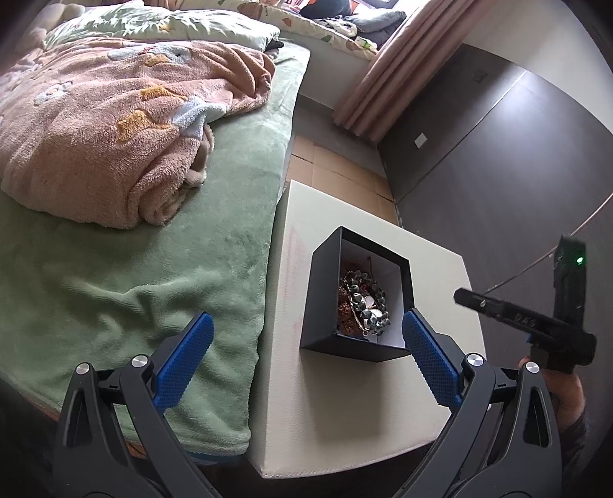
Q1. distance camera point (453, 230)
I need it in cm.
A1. Roughly 91.3 centimetres.

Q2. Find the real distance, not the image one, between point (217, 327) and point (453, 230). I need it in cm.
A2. Roughly 104.3 centimetres.

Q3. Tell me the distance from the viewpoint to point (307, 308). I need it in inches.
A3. Roughly 9.3 inches.

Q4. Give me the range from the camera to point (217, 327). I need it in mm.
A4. Roughly 193 millimetres.

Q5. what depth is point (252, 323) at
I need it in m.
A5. Roughly 0.214 metres.

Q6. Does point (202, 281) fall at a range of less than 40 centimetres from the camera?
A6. Yes.

